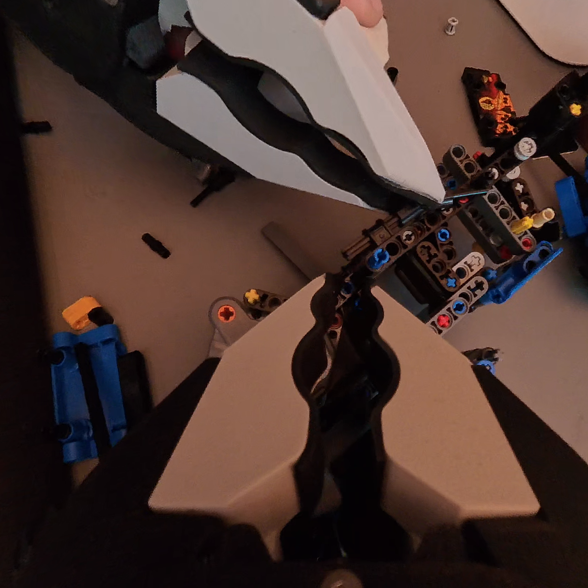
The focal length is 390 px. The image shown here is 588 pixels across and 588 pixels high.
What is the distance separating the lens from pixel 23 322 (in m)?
0.19

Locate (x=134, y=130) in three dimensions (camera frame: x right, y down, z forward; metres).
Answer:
(-0.089, -0.094, 0.253)

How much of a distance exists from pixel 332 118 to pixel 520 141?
7.1 cm

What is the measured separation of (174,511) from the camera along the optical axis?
0.06 m

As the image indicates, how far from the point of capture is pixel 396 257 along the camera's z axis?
0.457 feet

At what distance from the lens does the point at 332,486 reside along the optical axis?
158 mm

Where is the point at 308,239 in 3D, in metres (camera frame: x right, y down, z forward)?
(0.011, -0.029, 0.214)

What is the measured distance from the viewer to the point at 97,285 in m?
0.21

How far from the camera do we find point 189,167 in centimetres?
23.9

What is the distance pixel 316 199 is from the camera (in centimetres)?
22.5

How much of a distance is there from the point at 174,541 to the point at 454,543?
0.137 ft

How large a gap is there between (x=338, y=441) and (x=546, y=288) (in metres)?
0.14

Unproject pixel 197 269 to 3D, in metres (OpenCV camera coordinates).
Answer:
(-0.046, -0.011, 0.210)

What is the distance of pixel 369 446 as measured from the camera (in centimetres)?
15.6

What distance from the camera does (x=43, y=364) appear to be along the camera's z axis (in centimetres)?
18.0

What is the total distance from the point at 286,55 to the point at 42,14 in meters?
0.08
